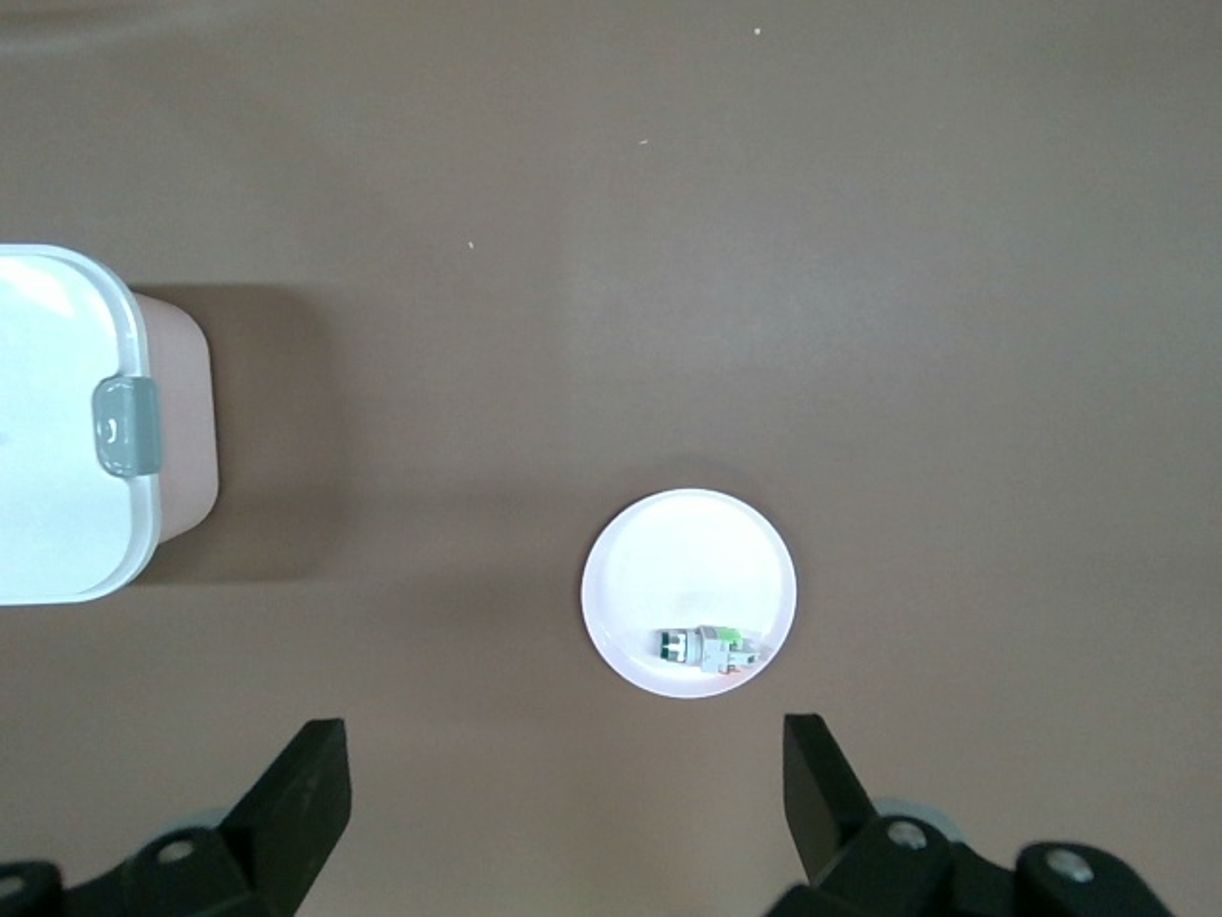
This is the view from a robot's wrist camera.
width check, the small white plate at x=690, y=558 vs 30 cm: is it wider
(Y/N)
N
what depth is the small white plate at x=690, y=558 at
641 mm
